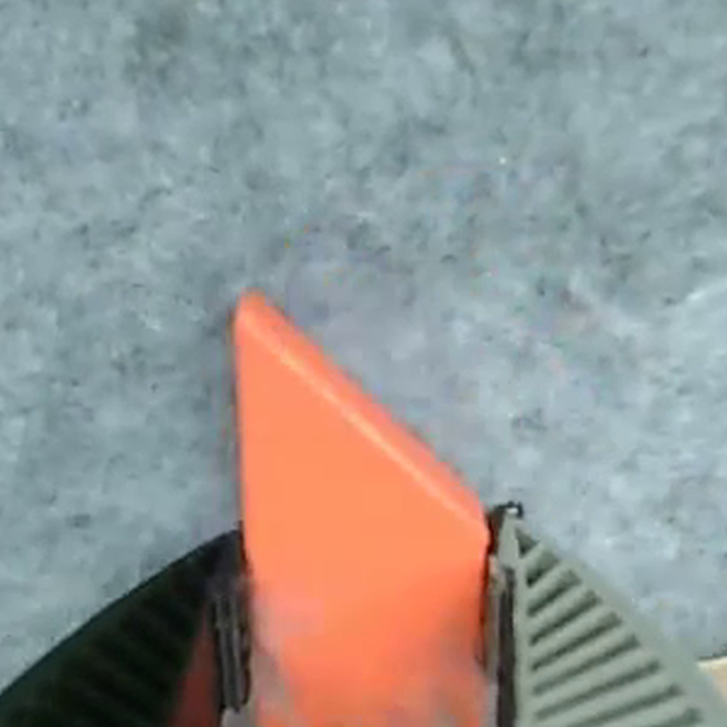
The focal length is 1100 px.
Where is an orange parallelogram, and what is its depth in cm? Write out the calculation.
Location: (363, 538)
Endpoints: (253, 599), (481, 588)
Span in pixels = √((481 − 253)² + (599 − 588)²) = 228 px
Physical span ≈ 2.5 cm
Depth = focal length × physical span ÷ span in pixels = 1100 × 2.5 ÷ 228 = 12.1 cm
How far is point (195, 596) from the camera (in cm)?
11.4
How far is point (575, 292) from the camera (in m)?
0.112
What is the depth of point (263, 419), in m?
0.114
